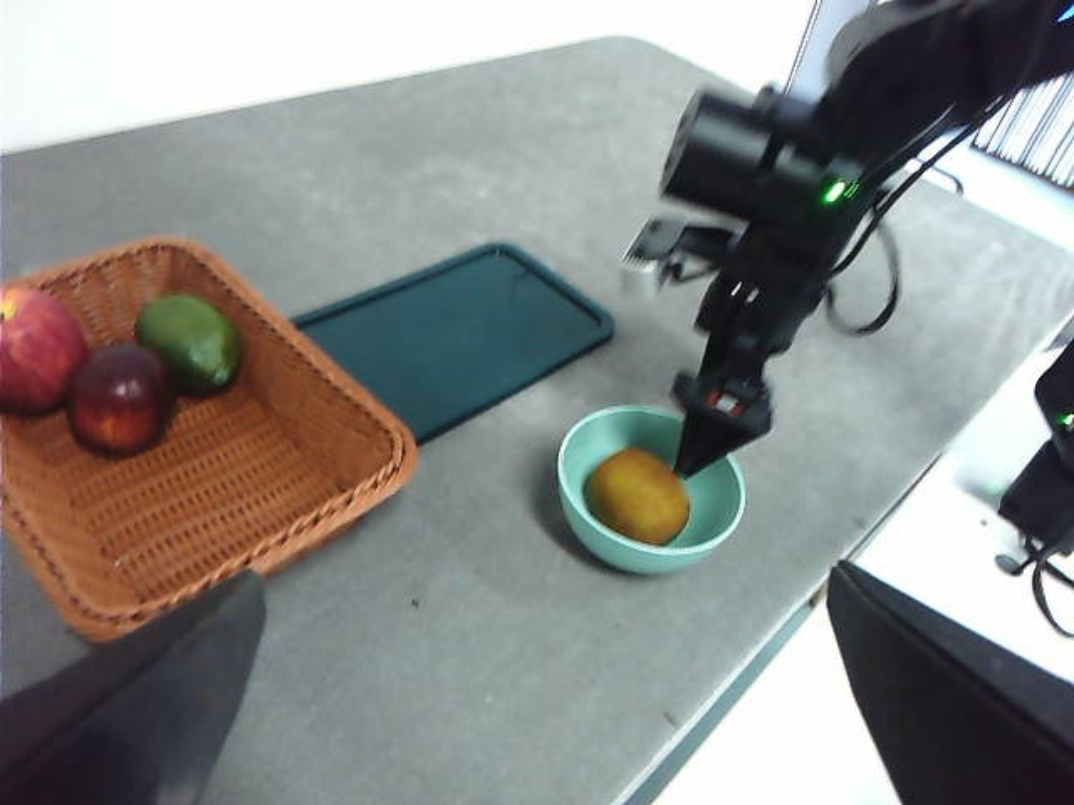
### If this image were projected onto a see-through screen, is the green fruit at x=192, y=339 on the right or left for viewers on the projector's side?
left

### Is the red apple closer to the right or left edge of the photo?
left

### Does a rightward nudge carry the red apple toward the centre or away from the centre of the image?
toward the centre

